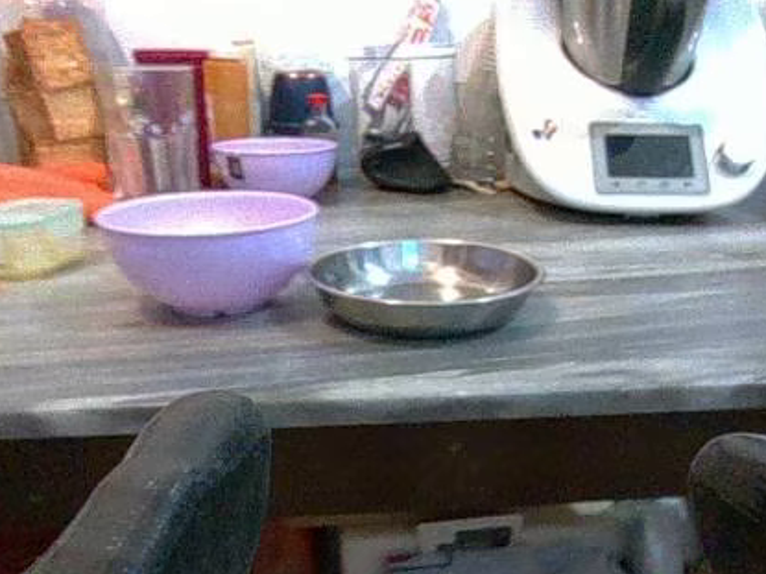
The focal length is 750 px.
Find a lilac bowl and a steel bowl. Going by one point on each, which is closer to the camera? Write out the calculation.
Lilac bowl: at (205, 251), depth ≈ 44.5 cm
Steel bowl: at (410, 287), depth ≈ 53.8 cm
Comparison: 44.5 < 53.8
Answer: lilac bowl
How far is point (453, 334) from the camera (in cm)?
46.0
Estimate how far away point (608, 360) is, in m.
0.434
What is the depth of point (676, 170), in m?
0.767
